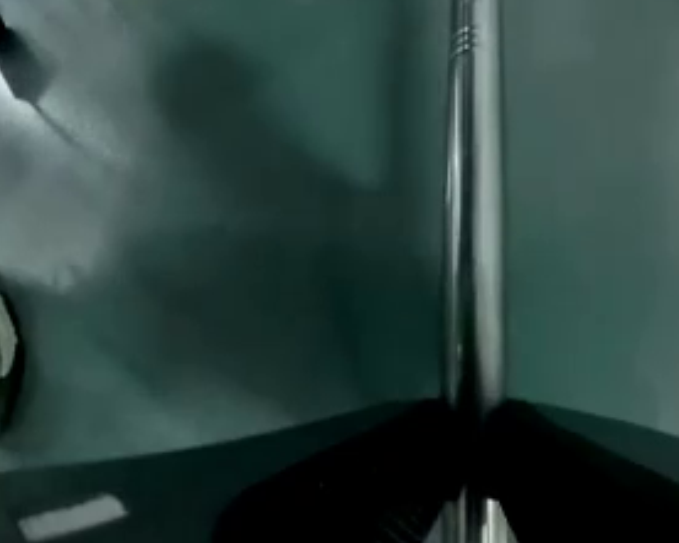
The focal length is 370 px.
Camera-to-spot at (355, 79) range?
Maybe 19.0 cm.
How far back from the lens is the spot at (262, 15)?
23.3 cm or so.
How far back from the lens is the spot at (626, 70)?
13.3 cm or so.
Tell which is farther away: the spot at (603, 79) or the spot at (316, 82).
The spot at (316, 82), by depth.
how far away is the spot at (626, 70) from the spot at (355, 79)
roughly 14.8 cm
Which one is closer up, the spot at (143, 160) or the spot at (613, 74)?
The spot at (613, 74), it seems.
